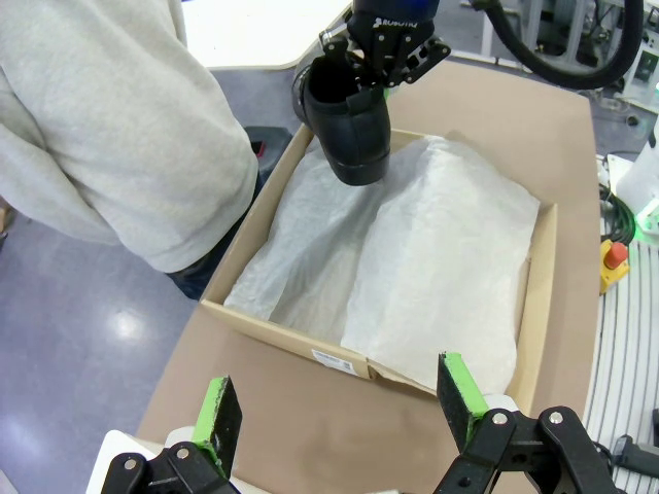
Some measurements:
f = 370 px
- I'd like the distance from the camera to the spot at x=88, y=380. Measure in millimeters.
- roughly 1570 millimetres
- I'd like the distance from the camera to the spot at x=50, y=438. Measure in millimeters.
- roughly 1440 millimetres
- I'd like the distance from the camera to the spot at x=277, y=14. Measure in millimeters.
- roughly 1021 millimetres
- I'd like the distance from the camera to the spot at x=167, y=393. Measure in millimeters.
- roughly 503 millimetres
